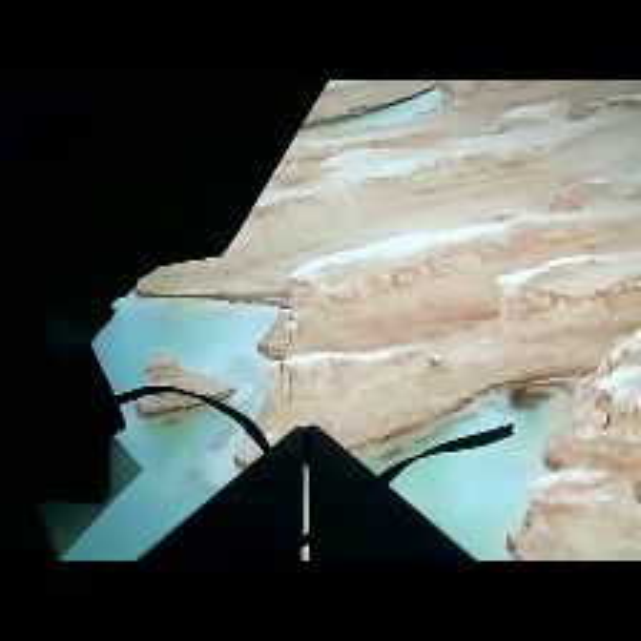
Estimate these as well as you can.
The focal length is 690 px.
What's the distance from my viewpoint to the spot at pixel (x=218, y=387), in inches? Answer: Approximately 18.6 in.
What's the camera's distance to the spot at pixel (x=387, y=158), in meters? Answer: Its depth is about 0.464 m.
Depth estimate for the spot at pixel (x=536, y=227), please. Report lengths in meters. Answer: The camera is 0.403 m from the spot at pixel (x=536, y=227).
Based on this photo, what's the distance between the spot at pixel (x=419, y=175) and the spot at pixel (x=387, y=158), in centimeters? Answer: Looks like 2.5 cm.
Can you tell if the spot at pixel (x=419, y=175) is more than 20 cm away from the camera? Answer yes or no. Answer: Yes.
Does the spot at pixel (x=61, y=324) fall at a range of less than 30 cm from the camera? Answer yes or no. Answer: No.
